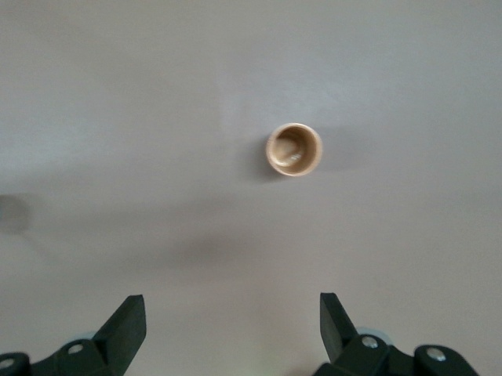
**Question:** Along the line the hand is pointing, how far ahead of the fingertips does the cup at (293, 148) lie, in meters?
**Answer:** 0.428 m

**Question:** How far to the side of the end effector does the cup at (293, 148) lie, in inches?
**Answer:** right by 3.7 in

